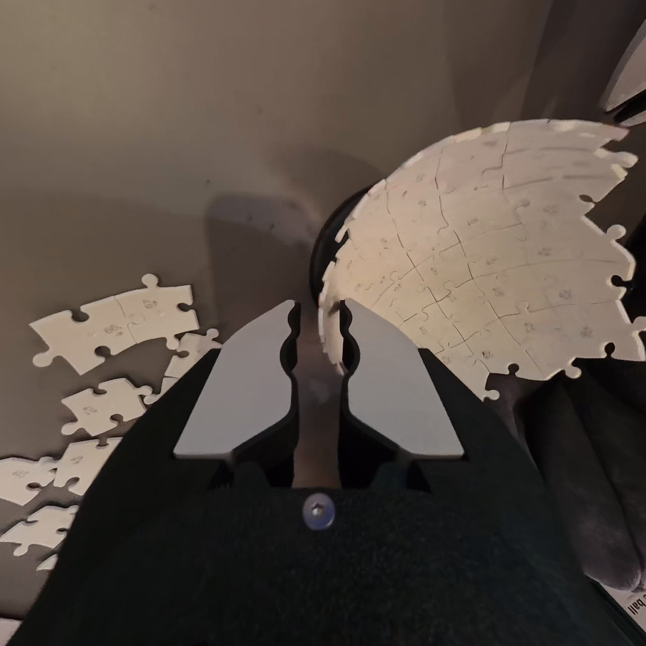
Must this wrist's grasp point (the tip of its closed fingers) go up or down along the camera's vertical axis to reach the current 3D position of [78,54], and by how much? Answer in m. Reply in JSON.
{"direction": "up", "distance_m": 0.072}

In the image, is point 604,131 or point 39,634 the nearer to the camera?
point 39,634

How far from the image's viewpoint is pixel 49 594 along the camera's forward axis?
43 millimetres

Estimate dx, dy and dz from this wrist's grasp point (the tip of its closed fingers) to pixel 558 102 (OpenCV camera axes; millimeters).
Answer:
(144, -124, 21)

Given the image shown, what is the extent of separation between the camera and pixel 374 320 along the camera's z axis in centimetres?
10.8

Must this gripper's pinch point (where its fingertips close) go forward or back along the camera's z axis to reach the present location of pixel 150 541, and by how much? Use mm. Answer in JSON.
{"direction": "back", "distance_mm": 98}

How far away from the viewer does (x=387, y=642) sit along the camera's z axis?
0.118ft

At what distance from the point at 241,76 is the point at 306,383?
163 millimetres

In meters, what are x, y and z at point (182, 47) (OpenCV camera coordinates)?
(-0.047, -0.092, 0.090)

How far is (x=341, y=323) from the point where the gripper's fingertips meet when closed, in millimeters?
20

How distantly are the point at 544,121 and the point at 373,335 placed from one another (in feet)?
0.28

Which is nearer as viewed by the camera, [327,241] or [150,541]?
[150,541]

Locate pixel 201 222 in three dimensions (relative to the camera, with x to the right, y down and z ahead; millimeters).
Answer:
(-53, -43, 117)

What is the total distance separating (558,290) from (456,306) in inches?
1.77

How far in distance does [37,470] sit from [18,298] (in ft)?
0.31

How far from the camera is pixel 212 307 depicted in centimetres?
13.7

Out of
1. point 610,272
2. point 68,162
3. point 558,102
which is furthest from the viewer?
point 558,102

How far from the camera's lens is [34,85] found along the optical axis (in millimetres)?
82

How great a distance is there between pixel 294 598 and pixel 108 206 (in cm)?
13.0

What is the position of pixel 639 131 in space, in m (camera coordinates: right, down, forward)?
(0.244, -0.148, 0.209)

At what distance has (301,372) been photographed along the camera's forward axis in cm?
18.4

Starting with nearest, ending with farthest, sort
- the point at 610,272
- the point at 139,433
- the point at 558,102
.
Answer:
the point at 139,433 < the point at 610,272 < the point at 558,102

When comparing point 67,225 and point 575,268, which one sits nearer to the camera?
point 67,225

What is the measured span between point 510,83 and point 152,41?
6.70 inches

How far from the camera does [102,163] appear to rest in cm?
9.6

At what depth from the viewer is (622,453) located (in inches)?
10.90

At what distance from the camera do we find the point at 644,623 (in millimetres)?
426
